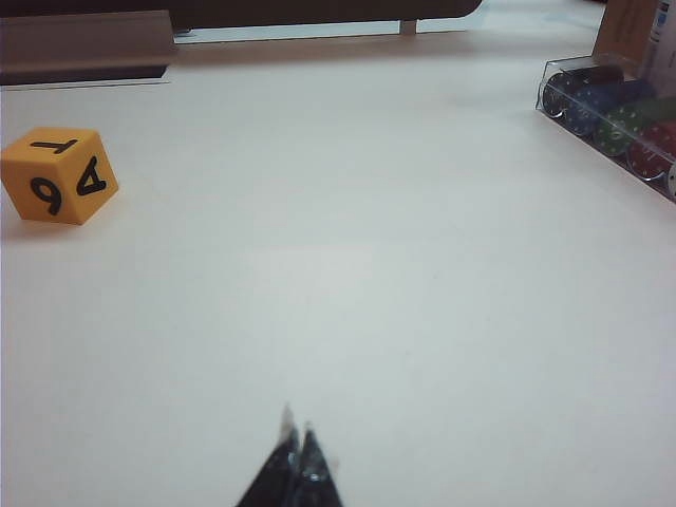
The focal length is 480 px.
Horizontally, the yellow cube seen at (x=57, y=173) is offset from the gripper to the left.
The yellow cube seen at (x=57, y=173) appears at a camera distance of 0.321 metres.
